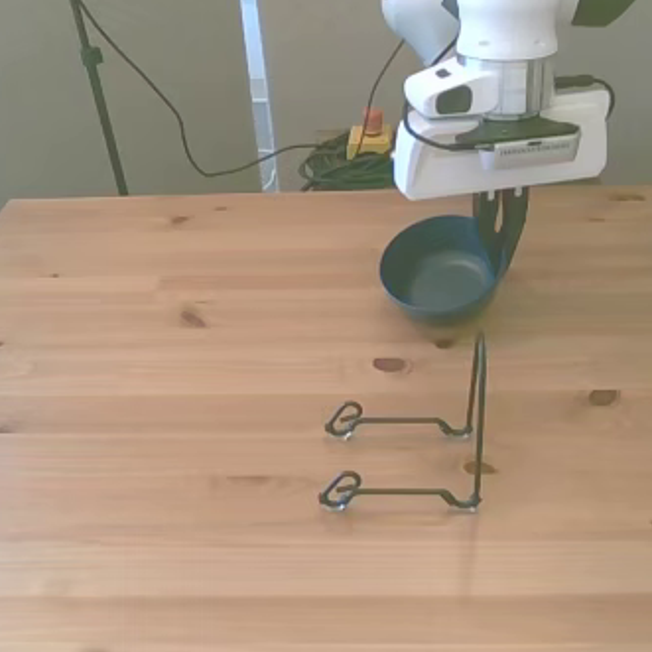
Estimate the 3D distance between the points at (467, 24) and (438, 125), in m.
0.09
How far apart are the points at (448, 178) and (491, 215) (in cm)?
6.5
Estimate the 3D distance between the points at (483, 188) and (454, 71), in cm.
10.9
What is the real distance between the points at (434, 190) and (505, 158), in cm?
7.0
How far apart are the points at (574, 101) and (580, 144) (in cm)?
4.1
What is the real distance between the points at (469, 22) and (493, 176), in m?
0.14
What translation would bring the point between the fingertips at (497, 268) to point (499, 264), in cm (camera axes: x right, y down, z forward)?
-0.1, -0.4, -1.5
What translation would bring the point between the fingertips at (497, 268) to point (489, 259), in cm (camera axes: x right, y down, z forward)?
-1.1, -1.0, -1.7
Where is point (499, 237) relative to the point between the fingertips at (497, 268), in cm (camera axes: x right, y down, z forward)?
-0.3, -3.1, -2.9
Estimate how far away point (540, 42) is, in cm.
63.6
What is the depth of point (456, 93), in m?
0.65
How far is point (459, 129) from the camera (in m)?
0.67
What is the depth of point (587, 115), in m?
0.70
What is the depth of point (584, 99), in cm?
69.5
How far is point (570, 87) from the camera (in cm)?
69.5
